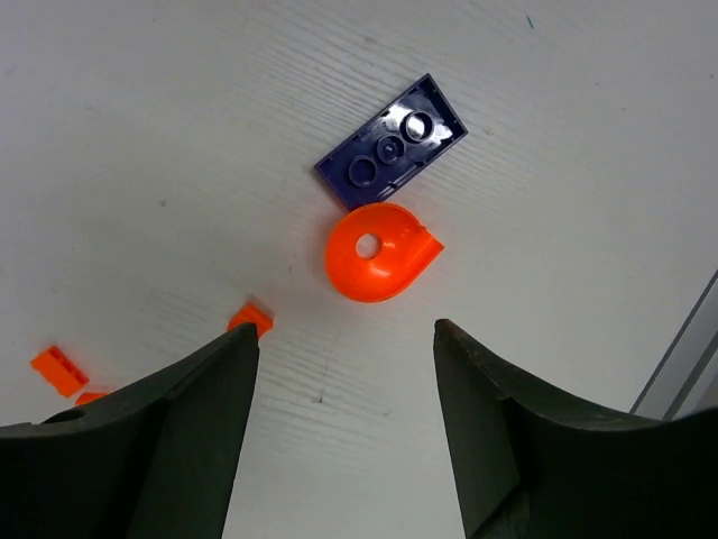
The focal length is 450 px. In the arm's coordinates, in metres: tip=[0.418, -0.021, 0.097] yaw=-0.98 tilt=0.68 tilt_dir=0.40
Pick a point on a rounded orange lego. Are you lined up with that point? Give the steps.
Rounded orange lego: at (379, 250)
Spot straight below the gripper: (328, 283)
Offset right in the picture ~ 0.022 m
Offset up in the picture ~ 0.018 m
Picture right, in the arm's axes = (cos(yaw), sin(yaw)) = (cos(-0.98), sin(-0.98)) = (0.557, -0.830)
Picture up, in the arm's axes = (-sin(yaw), cos(yaw)) = (0.830, 0.557)
Move = offset right * picture right + offset up * picture up = 0.022 * (0.557, -0.830) + 0.018 * (0.830, 0.557) = (0.027, -0.008) m
Goal = tip + move = (0.418, -0.021) + (0.027, -0.008) = (0.445, -0.029) m
Distance to move = sqrt(0.027**2 + (-0.008)**2) = 0.028 m
Lined up (within 0.02 m)? 0.028 >= 0.02, so no
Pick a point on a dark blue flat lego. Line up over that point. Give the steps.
Dark blue flat lego: at (389, 143)
Spot straight below the gripper: (328, 283)
Offset right in the picture ~ 0.028 m
Offset up in the picture ~ 0.065 m
Picture right, in the arm's axes = (cos(yaw), sin(yaw)) = (cos(-0.98), sin(-0.98)) = (0.557, -0.830)
Picture up, in the arm's axes = (-sin(yaw), cos(yaw)) = (0.830, 0.557)
Move = offset right * picture right + offset up * picture up = 0.028 * (0.557, -0.830) + 0.065 * (0.830, 0.557) = (0.070, 0.013) m
Goal = tip + move = (0.418, -0.021) + (0.070, 0.013) = (0.488, -0.008) m
Distance to move = sqrt(0.070**2 + 0.013**2) = 0.071 m
Lined up before moving (within 0.02 m)? 0.071 >= 0.02, so no
